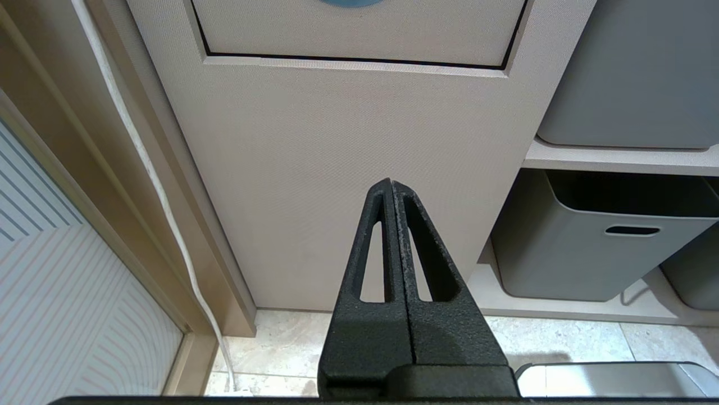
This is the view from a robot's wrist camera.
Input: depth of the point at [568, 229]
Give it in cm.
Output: 59.1
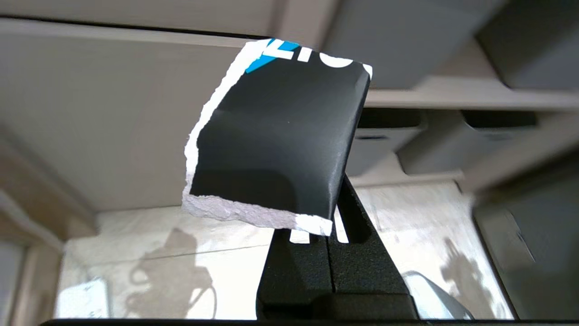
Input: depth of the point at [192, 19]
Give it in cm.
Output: 32.6
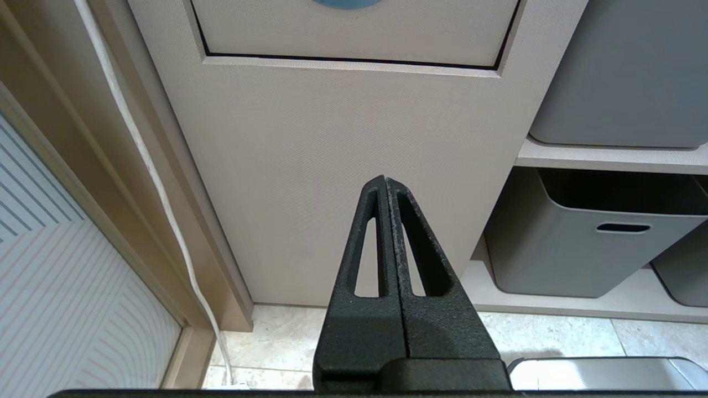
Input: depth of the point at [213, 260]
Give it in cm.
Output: 56.9
